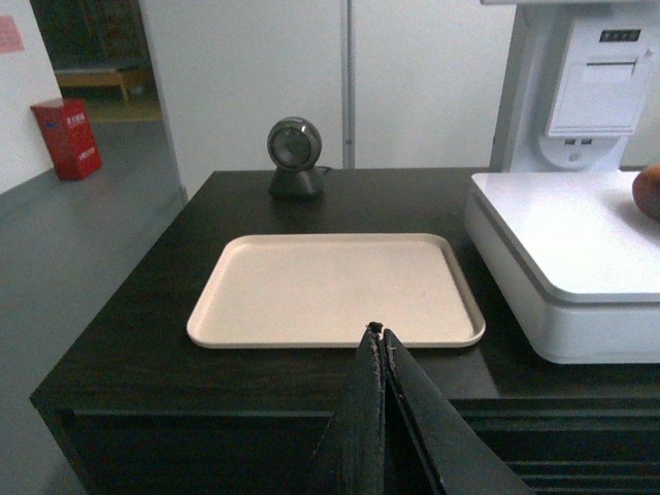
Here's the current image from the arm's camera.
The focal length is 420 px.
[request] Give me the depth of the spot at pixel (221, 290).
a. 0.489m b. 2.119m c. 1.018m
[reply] a
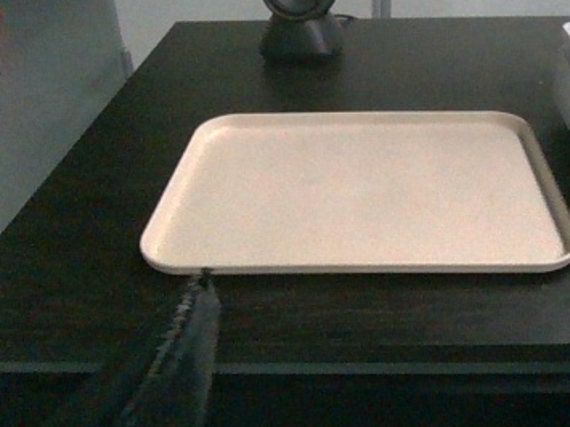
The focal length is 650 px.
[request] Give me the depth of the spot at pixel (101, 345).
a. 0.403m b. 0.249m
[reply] a
